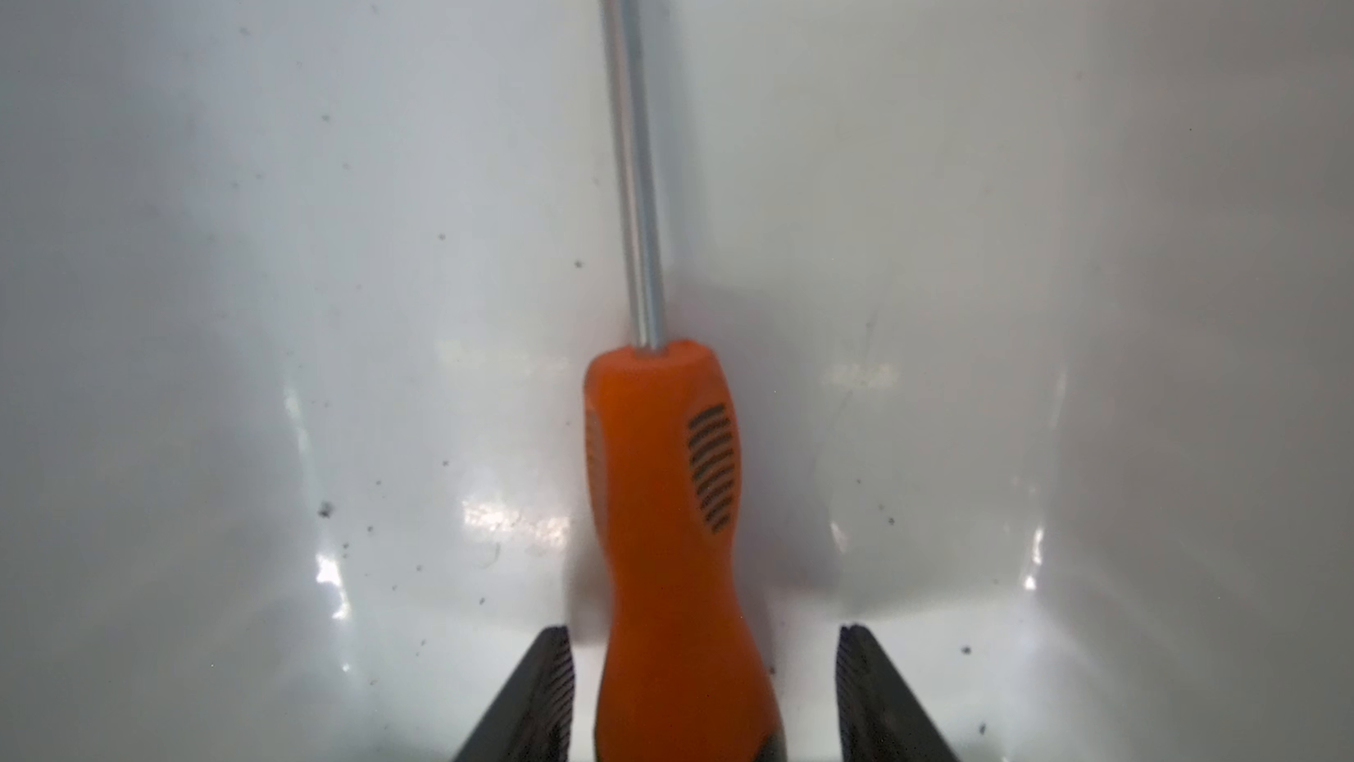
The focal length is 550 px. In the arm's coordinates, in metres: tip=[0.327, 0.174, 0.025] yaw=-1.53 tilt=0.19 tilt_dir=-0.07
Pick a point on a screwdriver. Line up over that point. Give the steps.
Screwdriver: pixel (672, 546)
Spot straight below the gripper: (725, 665)
Error right in the picture ≈ -0.008 m
Error up in the picture ≈ 0.027 m
Picture right, in the arm's axes = (cos(yaw), sin(yaw)) = (cos(-1.53), sin(-1.53)) = (0.041, -0.999)
Picture up, in the arm's axes = (-sin(yaw), cos(yaw)) = (0.999, 0.041)
Move = error right * picture right + error up * picture up = -0.008 * (0.041, -0.999) + 0.027 * (0.999, 0.041) = (0.027, 0.009) m
New position = tip + move = (0.327, 0.174) + (0.027, 0.009) = (0.354, 0.183) m
Length of the move = sqrt(0.027^2 + 0.009^2) = 0.028 m
Lined up before moving (within 0.02 m)? 0.028 >= 0.02, so no
